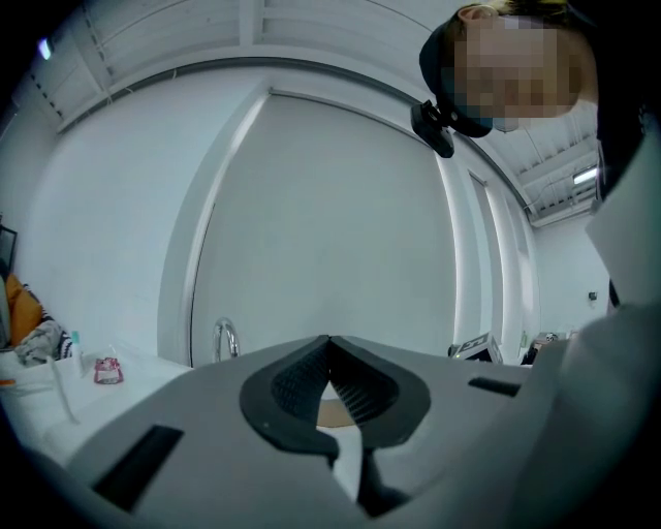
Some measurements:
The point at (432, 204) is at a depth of 98 cm.
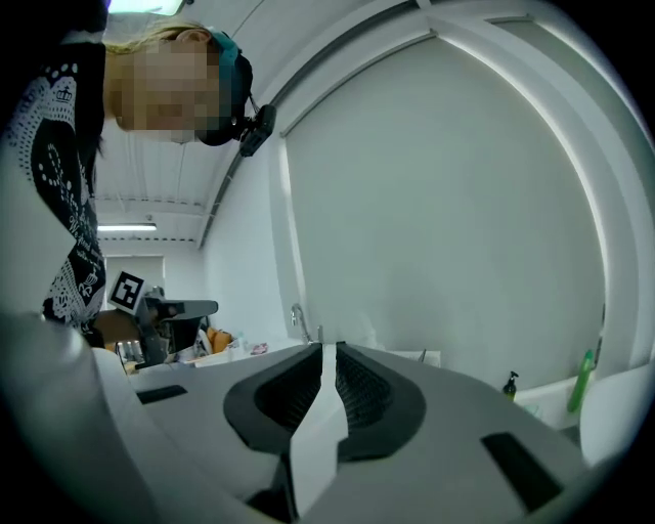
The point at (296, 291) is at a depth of 100 cm.
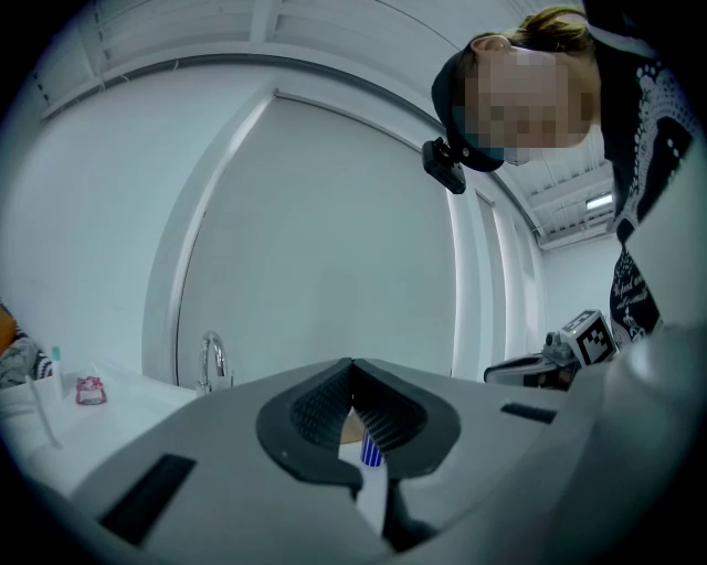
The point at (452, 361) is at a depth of 99 cm.
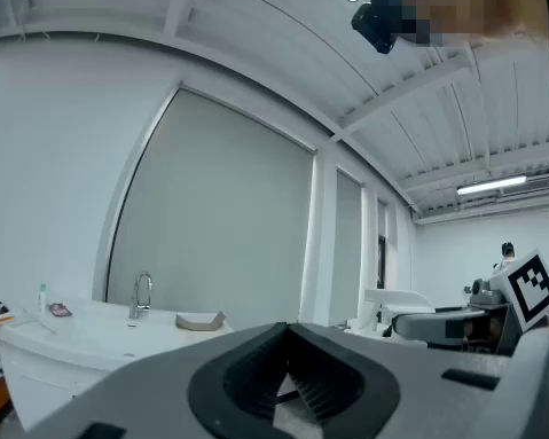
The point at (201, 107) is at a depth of 138 cm.
